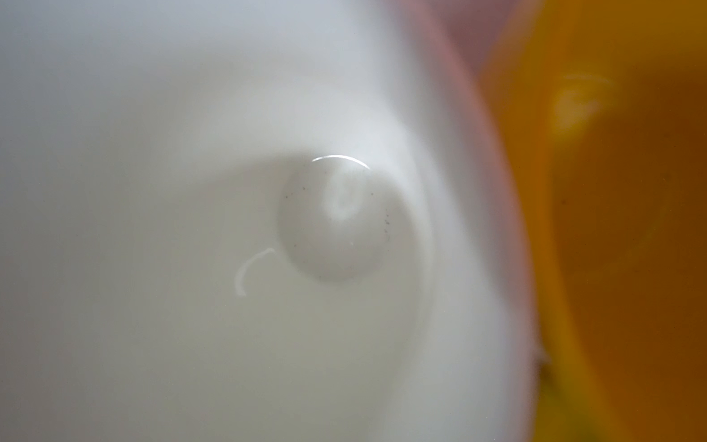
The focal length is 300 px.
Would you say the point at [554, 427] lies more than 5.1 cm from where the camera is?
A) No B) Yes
B
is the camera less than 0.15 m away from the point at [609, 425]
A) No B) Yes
B
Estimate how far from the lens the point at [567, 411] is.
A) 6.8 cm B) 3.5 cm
A
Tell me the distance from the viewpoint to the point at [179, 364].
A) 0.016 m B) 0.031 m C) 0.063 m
C
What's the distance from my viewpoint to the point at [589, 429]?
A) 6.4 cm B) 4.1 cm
A
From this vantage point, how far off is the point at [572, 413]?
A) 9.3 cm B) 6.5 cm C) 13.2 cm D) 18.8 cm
B
